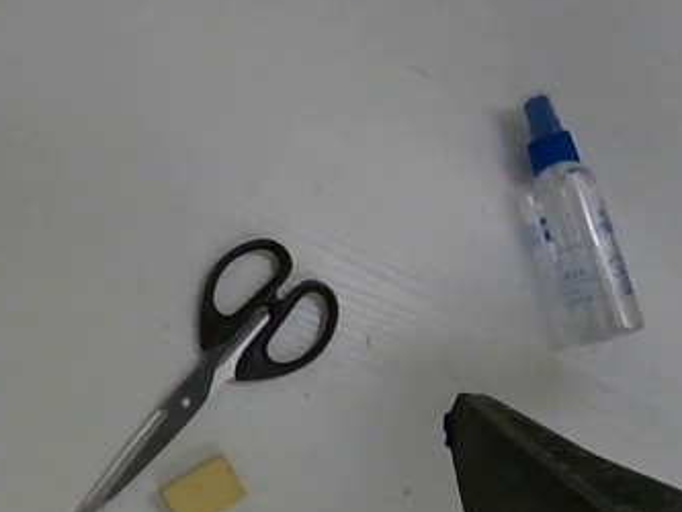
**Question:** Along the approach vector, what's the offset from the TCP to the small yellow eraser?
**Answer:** 3.2 inches

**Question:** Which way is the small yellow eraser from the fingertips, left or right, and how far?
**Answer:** Left: 0.5 inches

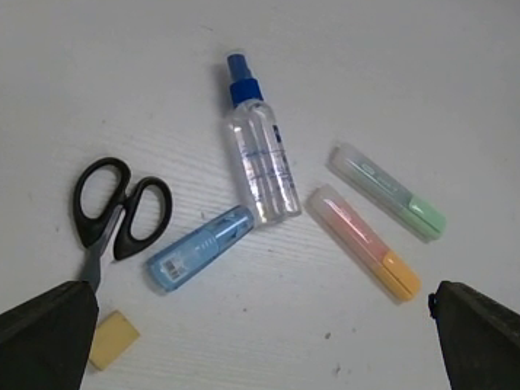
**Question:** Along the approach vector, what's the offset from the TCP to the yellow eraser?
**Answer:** 3.4 inches

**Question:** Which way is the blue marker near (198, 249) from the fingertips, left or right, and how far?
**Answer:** Left: 2.1 inches

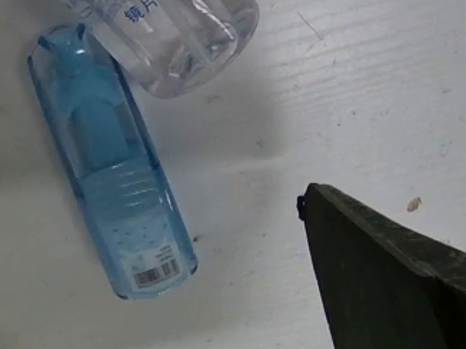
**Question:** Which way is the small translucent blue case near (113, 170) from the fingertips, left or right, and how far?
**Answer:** Left: 0.3 inches

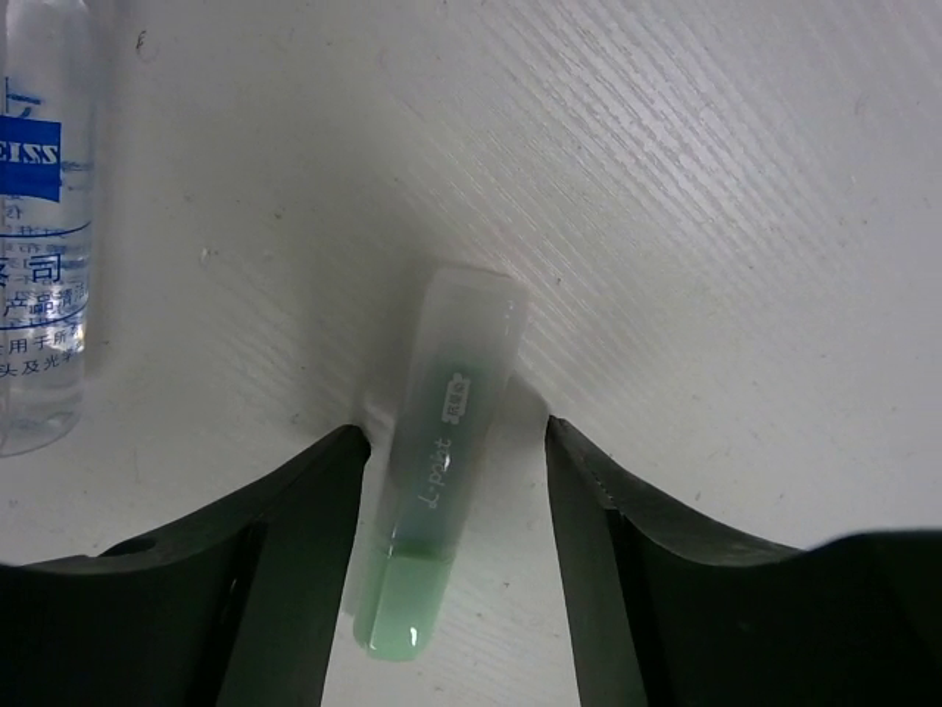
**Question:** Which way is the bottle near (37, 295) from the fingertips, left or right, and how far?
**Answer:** Left: 2.9 inches

